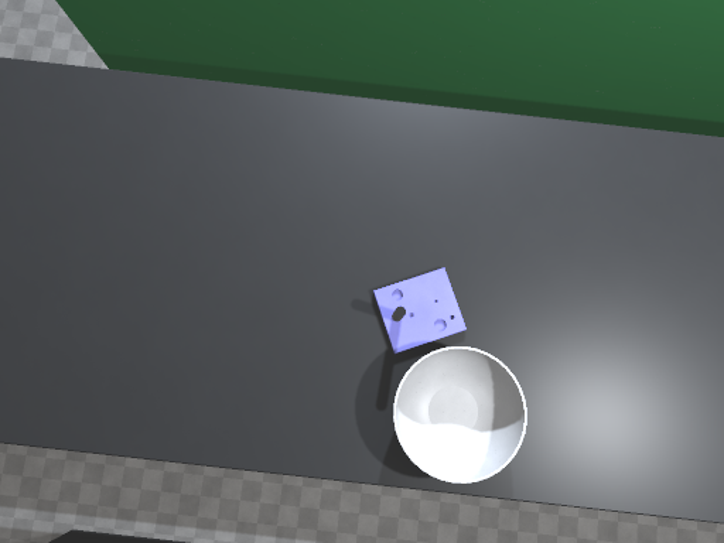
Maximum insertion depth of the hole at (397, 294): 0.4 cm
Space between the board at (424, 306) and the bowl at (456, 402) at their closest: 3.0 cm
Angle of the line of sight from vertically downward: 10 deg
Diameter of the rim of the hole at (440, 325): 1.7 cm
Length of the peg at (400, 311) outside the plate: 5.7 cm
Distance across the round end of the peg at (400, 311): 1.4 cm
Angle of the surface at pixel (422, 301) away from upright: 90 deg
